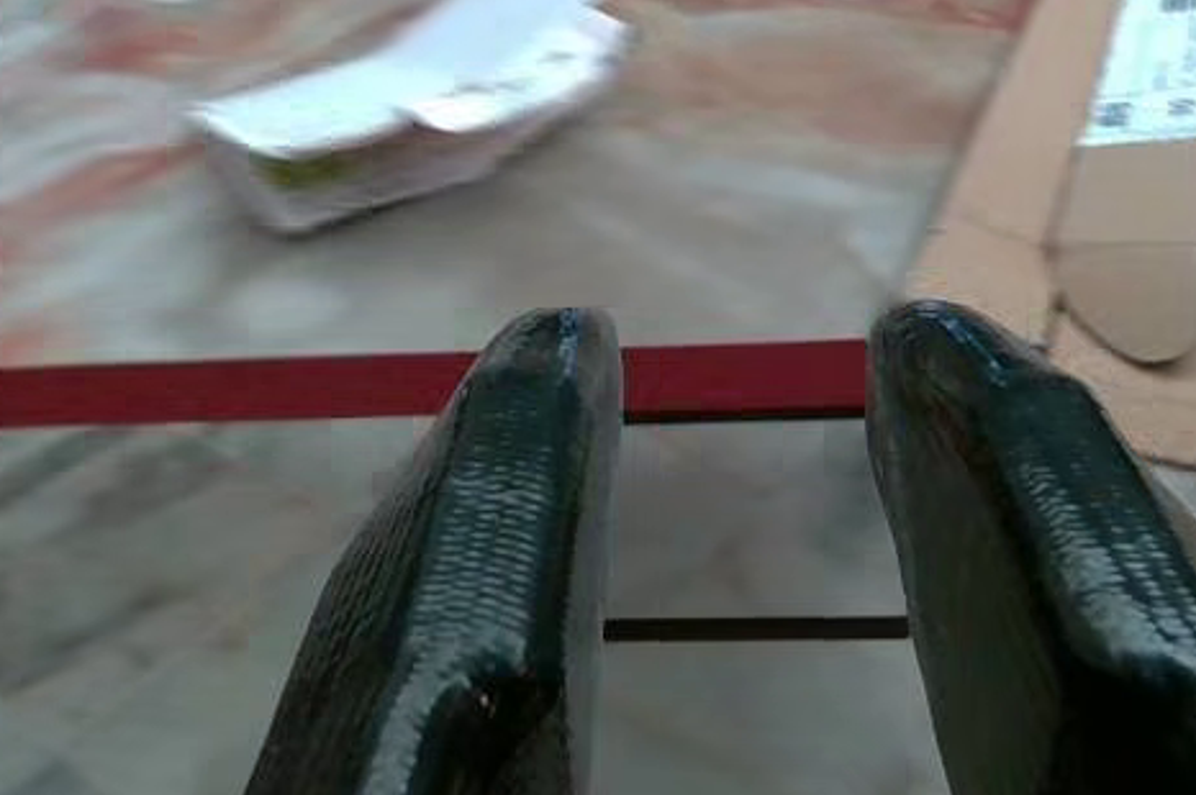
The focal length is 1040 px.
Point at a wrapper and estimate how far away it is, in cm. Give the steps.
Pixel: (419, 88)
Opposite edges: (232, 192), (605, 13)
Size in pixels = √((605 − 232)² + (192 − 13)²) = 414 px
Real size ≈ 10.8 cm
Depth = focal length × real size ÷ size in pixels = 1040 × 10.8 ÷ 414 = 27.1 cm
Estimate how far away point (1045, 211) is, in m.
0.225
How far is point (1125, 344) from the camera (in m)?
0.190
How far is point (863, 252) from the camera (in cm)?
22.8
